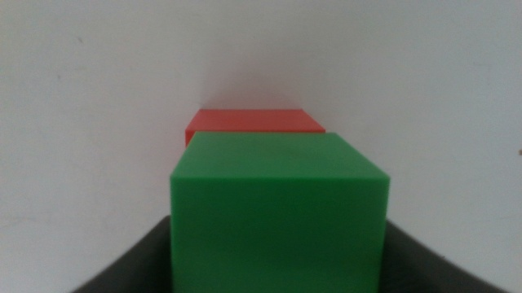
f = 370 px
Can you tell me the distance from the gripper's fingers to the green cube at (280, 194)? Report lengths in centimeters. Answer in a sentence.
That's about 3.7 cm.

